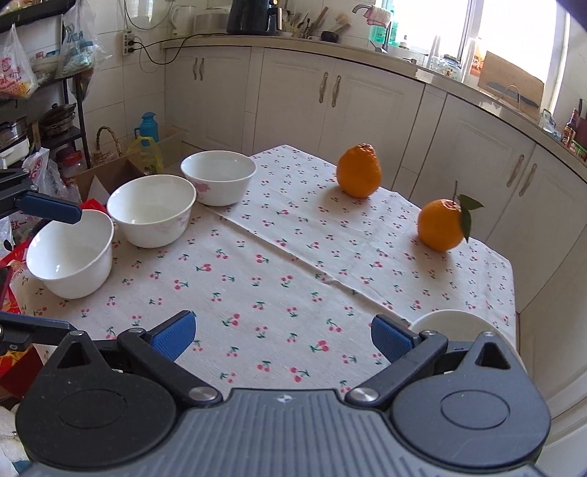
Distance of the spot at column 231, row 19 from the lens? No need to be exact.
101 cm.

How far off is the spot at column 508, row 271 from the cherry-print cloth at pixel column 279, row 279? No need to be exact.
44 cm.

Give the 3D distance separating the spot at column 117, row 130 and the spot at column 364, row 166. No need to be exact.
170 cm.

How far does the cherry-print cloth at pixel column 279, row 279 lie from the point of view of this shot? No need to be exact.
30 cm.

